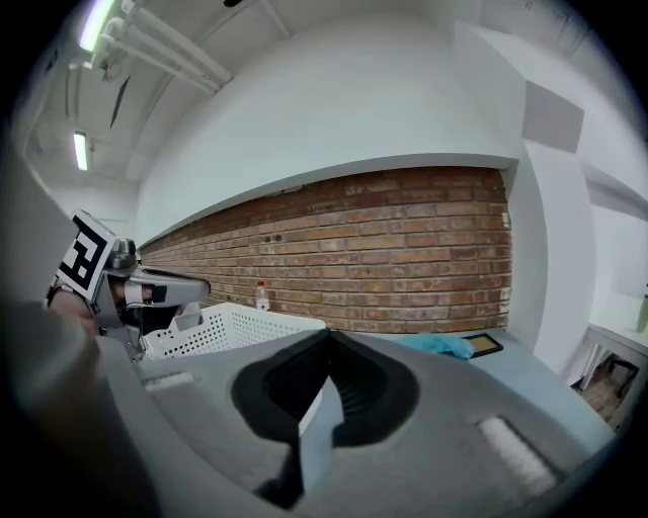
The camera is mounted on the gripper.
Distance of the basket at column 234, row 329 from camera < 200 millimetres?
no
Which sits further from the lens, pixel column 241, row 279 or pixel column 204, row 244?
pixel column 204, row 244
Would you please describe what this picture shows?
A fisheye view from a gripper camera shows a light-coloured table against a brick wall, with a white perforated basket, a bottle with a red cap, a crumpled blue item and a dark-framed flat object on it, while another gripper bearing a black-and-white marker is held at the left.
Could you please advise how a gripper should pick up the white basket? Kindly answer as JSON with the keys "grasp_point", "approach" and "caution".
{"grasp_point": "the upper rim of one side wall", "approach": "come down from above with one finger inside the basket and one outside, then close on the rim", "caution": "lift slowly and keep it level, as it may tilt when held from one side"}
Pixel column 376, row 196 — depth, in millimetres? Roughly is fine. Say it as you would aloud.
five hundred eighty-seven millimetres
